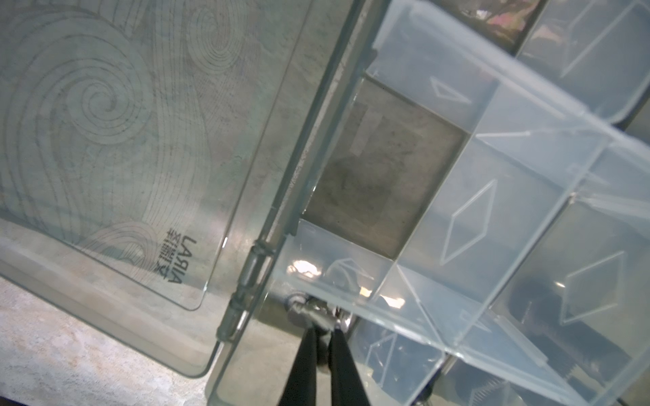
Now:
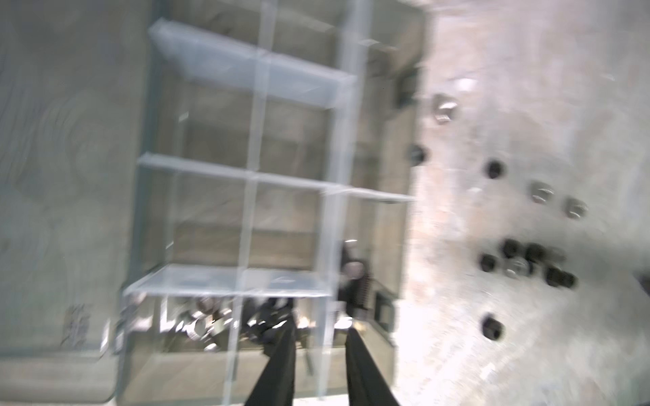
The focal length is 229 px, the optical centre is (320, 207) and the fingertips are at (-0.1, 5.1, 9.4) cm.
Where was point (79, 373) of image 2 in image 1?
[168, 311]
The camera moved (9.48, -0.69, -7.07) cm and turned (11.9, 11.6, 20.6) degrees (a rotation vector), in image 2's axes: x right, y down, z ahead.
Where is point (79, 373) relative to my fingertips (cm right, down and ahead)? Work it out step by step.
Same point in image 1: (168, 311)
Lens distortion: small
With the camera's turn undone = (168, 311) rotated by (-11.9, -11.6, -20.6) degrees = (132, 479)
Disparity in y = 479 − 373 = 106 px
Pixels from centre = 479 − 207 = 272 px
Depth = (focal length × move down − pixels from centre × move ahead) ÷ disparity = (229 × (-0.69) − 272 × (-7.07)) ÷ 106 = (-158.01 − (-1923.04)) ÷ 106 = 1765.03 ÷ 106 = 16.7 cm
Right of the camera ≈ -17.8 cm
Down from the camera ≈ 11.4 cm
Offset = (right, down, depth) − fingertips = (-17.8, 11.4, 16.7) − (-0.1, 5.1, 9.4) = (-17.7, 6.3, 7.3) cm
Between the fingers? no
